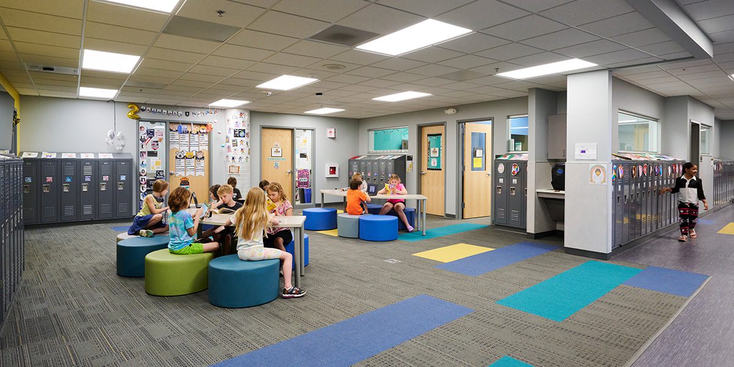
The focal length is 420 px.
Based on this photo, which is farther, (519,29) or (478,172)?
(478,172)

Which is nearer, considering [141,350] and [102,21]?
[141,350]

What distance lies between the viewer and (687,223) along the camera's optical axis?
289 inches

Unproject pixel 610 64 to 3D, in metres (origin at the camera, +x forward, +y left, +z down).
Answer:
(5.65, -3.29, -1.61)

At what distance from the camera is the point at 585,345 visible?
10.3 ft

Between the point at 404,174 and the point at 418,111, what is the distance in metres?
1.69

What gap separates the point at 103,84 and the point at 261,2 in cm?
522

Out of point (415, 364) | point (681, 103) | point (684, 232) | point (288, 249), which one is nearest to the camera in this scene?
point (415, 364)

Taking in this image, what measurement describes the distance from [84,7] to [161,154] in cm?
663

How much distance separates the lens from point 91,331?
3365 millimetres

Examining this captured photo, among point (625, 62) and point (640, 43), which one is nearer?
point (640, 43)

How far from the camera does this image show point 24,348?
3061 millimetres

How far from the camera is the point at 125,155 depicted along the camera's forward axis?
9.29 meters

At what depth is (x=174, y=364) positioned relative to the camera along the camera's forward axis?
2.82 metres

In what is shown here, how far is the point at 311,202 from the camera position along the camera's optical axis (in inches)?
480

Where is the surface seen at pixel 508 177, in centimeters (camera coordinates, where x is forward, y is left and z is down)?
(828, -280, -13)

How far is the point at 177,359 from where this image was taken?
9.52 feet

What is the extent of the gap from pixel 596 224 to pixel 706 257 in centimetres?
163

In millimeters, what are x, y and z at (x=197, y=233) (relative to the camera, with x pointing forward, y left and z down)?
(6031, 2448, 728)

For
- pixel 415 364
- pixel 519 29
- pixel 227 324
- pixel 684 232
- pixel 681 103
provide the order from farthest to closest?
1. pixel 681 103
2. pixel 684 232
3. pixel 519 29
4. pixel 227 324
5. pixel 415 364

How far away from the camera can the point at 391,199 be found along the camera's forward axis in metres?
7.98

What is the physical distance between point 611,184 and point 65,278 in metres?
7.15

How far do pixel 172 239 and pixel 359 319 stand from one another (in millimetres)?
2157
